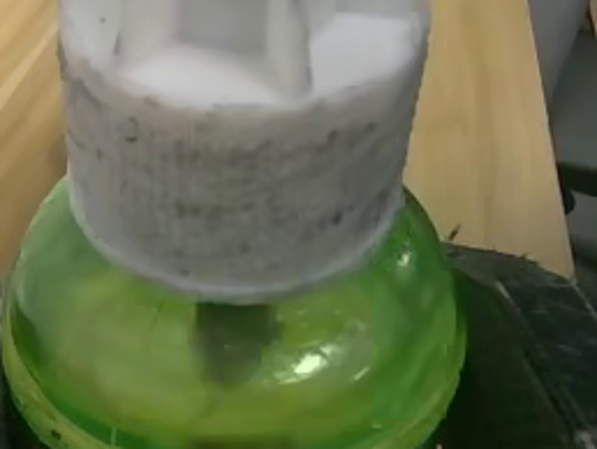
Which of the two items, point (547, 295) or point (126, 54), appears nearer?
point (126, 54)

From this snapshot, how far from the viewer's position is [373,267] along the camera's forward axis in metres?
0.072

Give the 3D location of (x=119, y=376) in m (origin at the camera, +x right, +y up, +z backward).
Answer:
(-0.014, -0.011, -0.068)

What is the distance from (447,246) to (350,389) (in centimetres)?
2.5

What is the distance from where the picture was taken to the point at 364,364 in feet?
0.234

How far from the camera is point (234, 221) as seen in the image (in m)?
0.062

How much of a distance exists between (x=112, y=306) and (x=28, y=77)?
389mm

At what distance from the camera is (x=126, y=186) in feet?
0.204

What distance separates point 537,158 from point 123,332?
36.1cm

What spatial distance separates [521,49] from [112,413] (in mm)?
445

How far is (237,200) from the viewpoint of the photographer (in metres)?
0.061

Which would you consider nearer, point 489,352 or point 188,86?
point 188,86

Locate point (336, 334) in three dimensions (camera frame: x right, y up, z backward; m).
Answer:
(0.003, -0.008, -0.070)

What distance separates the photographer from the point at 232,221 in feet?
0.202

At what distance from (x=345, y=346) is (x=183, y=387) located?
1.3 cm

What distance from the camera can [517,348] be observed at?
0.076m

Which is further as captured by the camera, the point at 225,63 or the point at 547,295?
the point at 547,295

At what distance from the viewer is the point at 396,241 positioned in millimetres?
74

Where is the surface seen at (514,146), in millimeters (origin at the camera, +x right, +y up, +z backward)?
(92, 34, -414)

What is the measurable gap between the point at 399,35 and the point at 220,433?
0.031m

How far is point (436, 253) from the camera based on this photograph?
8.0 centimetres
